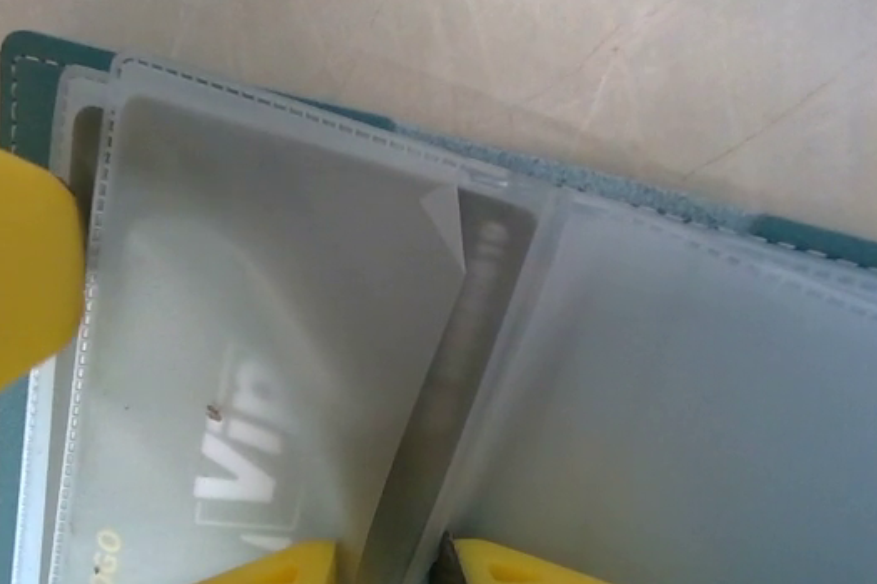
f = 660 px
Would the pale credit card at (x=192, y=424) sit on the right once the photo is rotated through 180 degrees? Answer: yes
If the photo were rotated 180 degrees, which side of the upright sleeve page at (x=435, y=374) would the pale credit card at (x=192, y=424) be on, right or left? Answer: right
